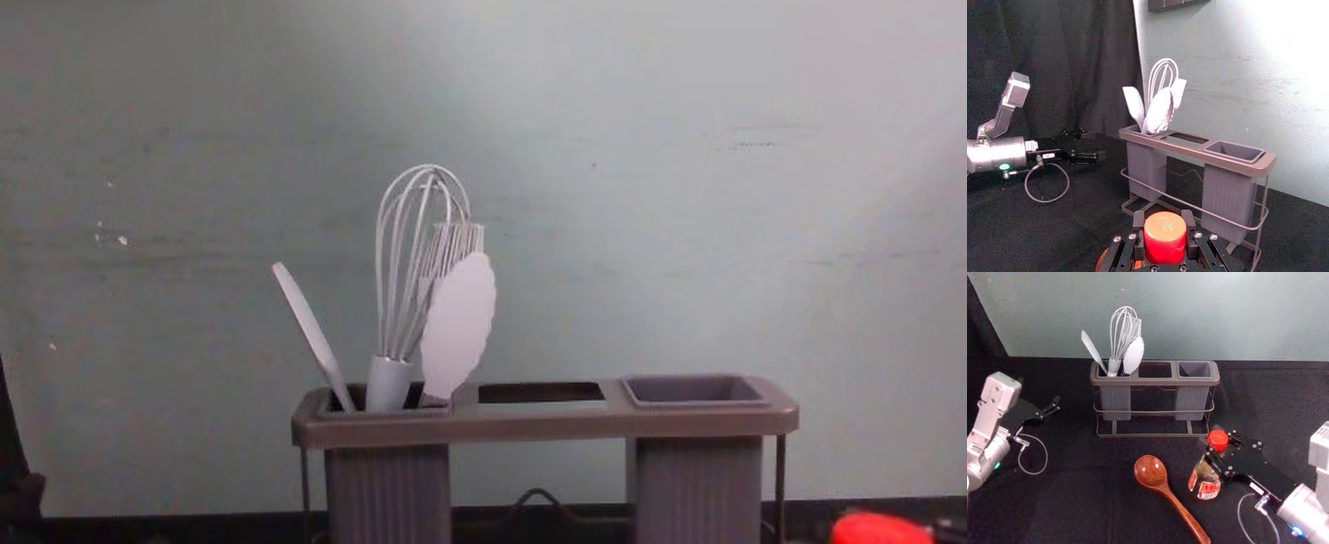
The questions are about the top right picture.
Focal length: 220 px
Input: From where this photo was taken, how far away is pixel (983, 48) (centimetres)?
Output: Pixel (983, 48) sits about 72.1 centimetres away.
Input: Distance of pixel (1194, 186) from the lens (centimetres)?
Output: The camera is 52.0 centimetres from pixel (1194, 186).
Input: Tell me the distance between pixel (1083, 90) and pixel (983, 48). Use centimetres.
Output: About 38.6 centimetres, straight-line.
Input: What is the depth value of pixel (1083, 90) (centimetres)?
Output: About 100.8 centimetres from the camera.
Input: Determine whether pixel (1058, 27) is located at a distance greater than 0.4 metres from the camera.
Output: Yes.
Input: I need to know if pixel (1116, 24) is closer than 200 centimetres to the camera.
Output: Yes.
